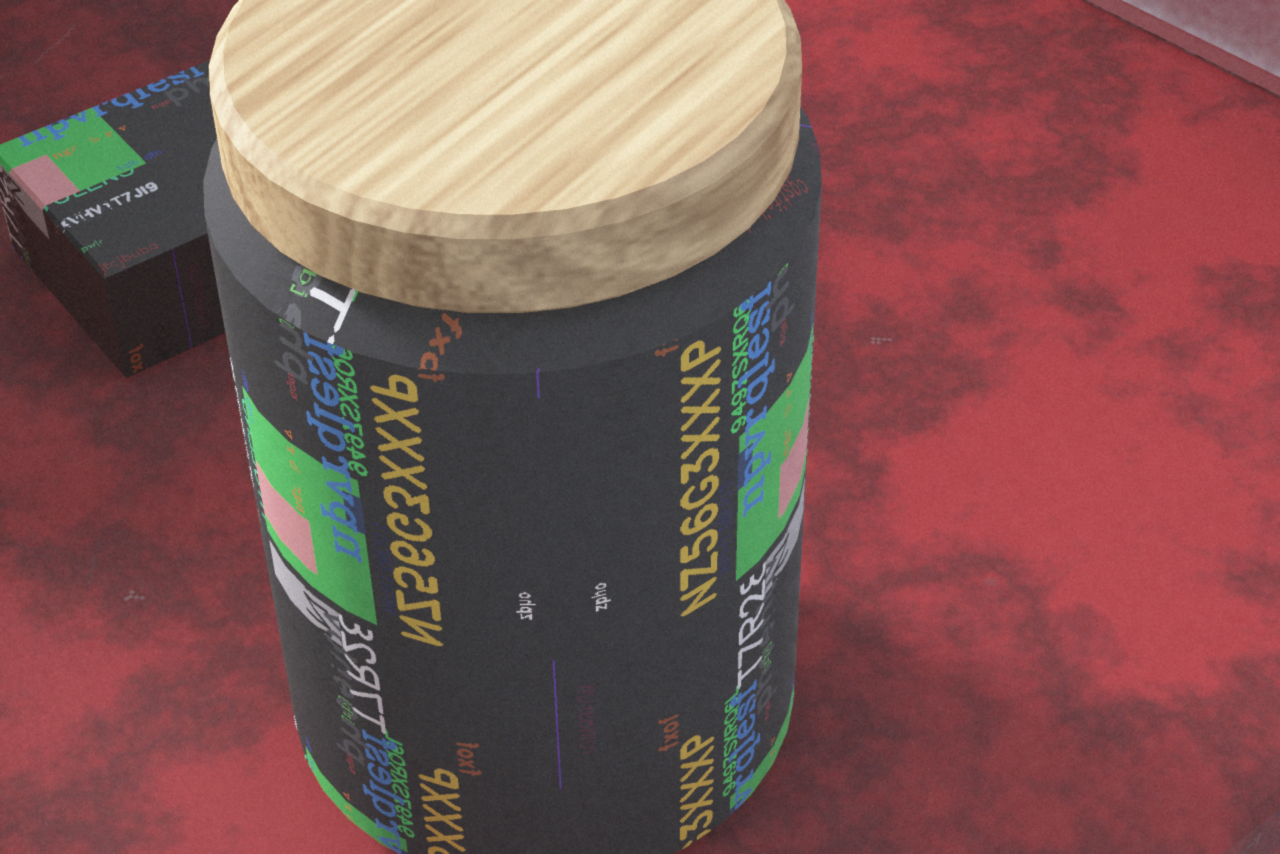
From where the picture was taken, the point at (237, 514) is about 415 millimeters away.
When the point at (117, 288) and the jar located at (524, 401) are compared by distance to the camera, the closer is the jar located at (524, 401).
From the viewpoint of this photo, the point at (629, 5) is 298 millimeters away.
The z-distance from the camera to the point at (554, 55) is 290 millimeters.
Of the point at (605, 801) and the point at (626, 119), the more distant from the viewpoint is the point at (605, 801).
